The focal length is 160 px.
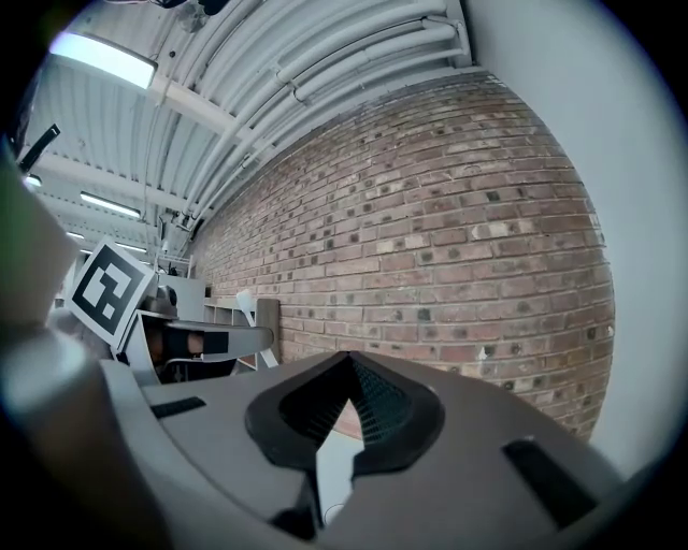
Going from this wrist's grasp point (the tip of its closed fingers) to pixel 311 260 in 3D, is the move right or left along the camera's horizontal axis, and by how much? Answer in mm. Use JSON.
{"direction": "left", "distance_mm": 156}

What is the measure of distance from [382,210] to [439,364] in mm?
564

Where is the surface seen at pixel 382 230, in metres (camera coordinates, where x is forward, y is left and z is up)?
(0.577, -0.129, 0.165)

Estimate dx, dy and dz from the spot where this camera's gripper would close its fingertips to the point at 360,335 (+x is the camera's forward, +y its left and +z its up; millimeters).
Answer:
(453, -56, -162)

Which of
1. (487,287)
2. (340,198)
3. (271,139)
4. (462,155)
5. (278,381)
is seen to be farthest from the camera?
(271,139)

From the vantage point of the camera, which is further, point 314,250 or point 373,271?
point 314,250

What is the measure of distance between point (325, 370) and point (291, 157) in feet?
4.511

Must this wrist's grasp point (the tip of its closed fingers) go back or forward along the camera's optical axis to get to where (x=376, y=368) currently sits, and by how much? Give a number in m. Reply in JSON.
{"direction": "back", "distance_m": 0.024}

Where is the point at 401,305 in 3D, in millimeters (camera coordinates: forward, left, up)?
(507, -176, -98)

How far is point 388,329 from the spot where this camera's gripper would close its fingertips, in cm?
45.0

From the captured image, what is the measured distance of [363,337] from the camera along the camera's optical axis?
55.2cm

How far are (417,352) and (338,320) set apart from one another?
30.6 cm

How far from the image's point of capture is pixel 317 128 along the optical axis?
37.10 inches

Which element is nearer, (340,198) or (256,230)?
(340,198)

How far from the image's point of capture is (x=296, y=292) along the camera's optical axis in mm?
754

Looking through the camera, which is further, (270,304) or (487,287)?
(270,304)

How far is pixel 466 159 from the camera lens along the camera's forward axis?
0.443 metres

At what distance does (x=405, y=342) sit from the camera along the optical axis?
0.479 metres

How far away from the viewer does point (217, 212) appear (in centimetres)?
185.1

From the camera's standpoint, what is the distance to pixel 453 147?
470 millimetres

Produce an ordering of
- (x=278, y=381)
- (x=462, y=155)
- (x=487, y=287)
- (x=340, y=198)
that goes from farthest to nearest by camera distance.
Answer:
(x=340, y=198) > (x=462, y=155) > (x=487, y=287) > (x=278, y=381)

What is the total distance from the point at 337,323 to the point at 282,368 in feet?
1.810

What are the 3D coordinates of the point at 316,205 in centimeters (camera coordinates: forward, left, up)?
(77.7, 15.3, 35.2)

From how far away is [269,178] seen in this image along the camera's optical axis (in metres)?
1.129

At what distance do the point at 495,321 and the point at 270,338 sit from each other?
1.778ft

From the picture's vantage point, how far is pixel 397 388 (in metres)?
0.063

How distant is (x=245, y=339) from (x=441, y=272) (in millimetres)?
507
